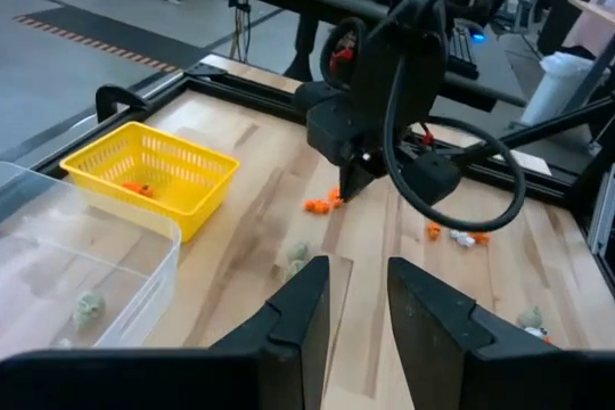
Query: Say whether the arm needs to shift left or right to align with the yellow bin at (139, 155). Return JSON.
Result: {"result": "left"}
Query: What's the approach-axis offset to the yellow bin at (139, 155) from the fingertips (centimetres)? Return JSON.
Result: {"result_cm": 36.6}
